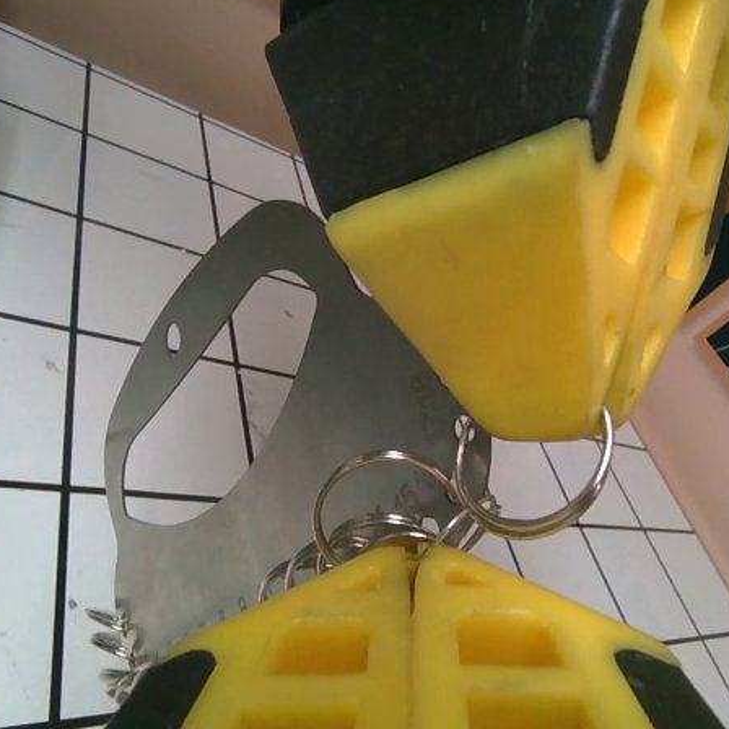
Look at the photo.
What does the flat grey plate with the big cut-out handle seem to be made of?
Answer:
Metal, probably steel
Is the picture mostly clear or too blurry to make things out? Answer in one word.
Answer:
Clear
How far does the camera sit from the spot at 116,640?
Answer:
Along the camera's viewing axis, the spot at 116,640 is 10.5 inches out.
To point directly at the spot at 116,640, which way does the arm need to shift in the wrist camera view, upward or downward?
Answer:
To be aimed dead at the spot at 116,640, I should move in my camera view down.
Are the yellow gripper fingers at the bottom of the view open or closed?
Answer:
The gripper fingers at the bottom are closed, or very nearly so.
